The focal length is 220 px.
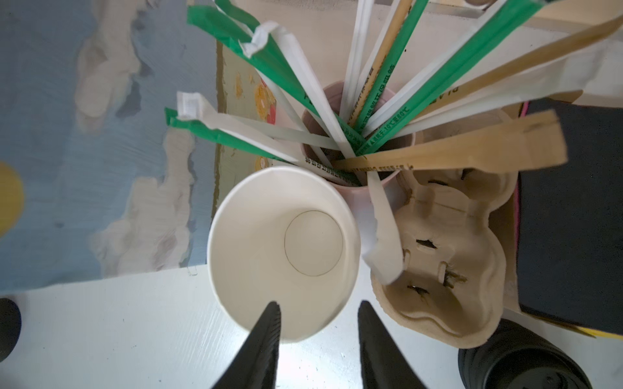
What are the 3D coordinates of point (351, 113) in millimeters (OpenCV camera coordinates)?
(33, -64, 190)

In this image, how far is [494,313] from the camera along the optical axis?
181 mm

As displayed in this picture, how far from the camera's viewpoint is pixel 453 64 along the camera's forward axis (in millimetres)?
109

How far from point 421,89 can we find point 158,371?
39.4cm

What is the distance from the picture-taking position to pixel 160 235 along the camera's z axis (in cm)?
11.7

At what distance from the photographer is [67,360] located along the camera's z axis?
288 millimetres

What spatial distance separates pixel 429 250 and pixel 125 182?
0.824ft

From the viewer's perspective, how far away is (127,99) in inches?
3.66

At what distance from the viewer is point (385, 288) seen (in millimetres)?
202

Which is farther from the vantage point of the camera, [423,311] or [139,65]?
[423,311]

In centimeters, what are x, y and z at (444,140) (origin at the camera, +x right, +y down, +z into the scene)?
(5.5, -2.0, 9.2)

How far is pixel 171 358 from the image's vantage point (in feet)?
0.894

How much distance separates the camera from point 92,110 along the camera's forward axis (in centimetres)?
8.2

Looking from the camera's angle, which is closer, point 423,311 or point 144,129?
point 144,129

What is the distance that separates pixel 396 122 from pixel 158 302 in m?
0.348

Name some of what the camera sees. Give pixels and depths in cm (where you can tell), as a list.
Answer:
- pink cup (337, 98)
- carrier (445, 256): 22.9 cm
- top cup (270, 242)
- straws (370, 100): 17.3 cm

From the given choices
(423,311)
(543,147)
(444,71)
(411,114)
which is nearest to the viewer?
(543,147)
